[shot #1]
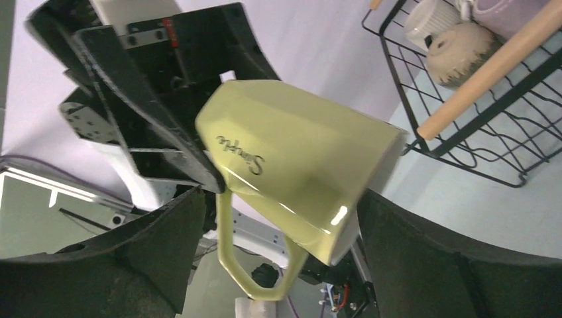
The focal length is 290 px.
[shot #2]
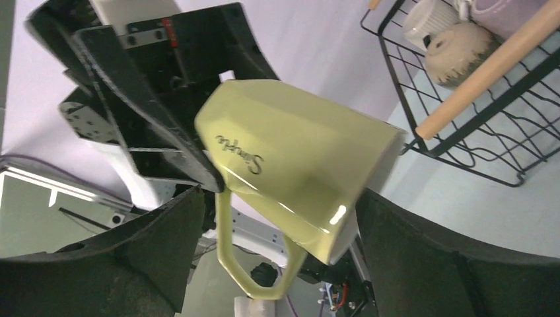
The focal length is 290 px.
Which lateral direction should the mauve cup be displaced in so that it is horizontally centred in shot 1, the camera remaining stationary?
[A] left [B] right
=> [A]
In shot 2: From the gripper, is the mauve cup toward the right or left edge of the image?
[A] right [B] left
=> [A]
